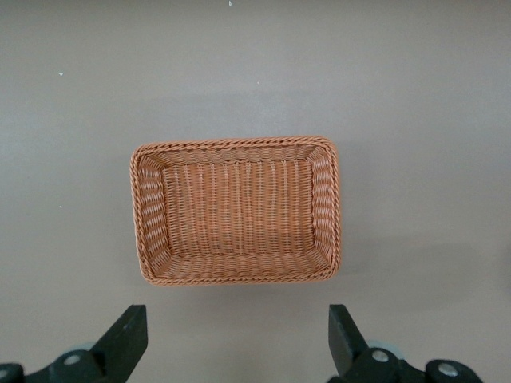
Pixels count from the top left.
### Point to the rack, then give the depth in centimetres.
Rack not found

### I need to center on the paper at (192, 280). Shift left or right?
Not in this picture

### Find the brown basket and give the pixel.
(148, 275)

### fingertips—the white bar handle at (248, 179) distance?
White bar handle not visible

